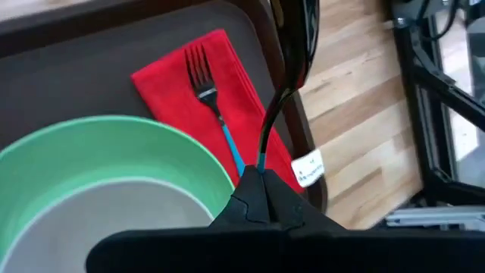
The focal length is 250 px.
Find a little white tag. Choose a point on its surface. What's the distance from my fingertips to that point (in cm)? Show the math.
Where the fingertips would meet: at (267, 181), depth ≈ 11.0 cm
Little white tag: at (307, 166), depth ≈ 32.0 cm
Ahead = object depth - fingertip depth = 32.0 - 11.0 = 21.0 cm
Right of the fingertips ≈ 7.2 cm
Down from the fingertips ≈ 1.7 cm
Total distance = sqrt(ahead^2 + right^2 + down^2) = sqrt(21.0^2 + 7.2^2 + 1.7^2) = 22.3 cm
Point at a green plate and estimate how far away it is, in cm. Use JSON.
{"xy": [86, 151], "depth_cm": 23.1}
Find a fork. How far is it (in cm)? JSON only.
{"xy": [199, 73], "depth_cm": 27.2}
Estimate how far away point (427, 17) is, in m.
0.377
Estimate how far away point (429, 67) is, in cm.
37.1
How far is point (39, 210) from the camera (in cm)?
22.9
